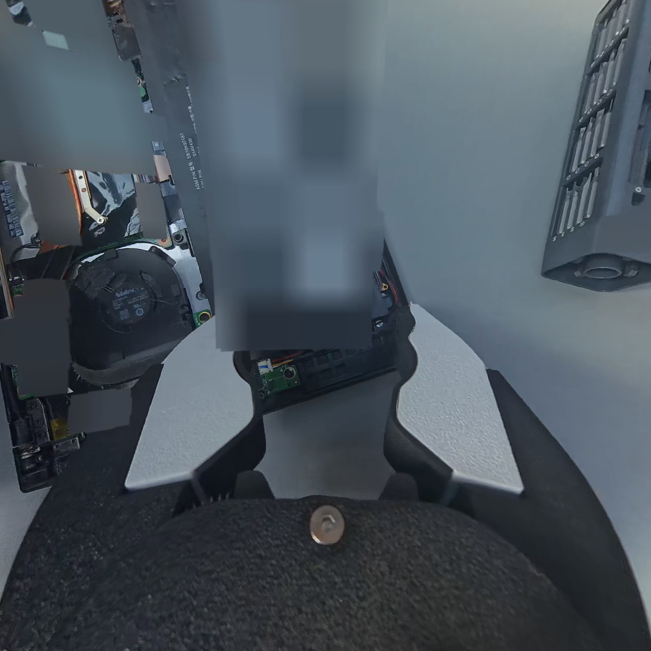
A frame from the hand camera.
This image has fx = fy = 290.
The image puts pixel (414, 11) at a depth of 18 centimetres.
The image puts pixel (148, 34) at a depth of 18 centimetres.
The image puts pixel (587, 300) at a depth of 16 centimetres.
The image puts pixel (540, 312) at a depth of 16 centimetres.
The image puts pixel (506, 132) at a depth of 17 centimetres.
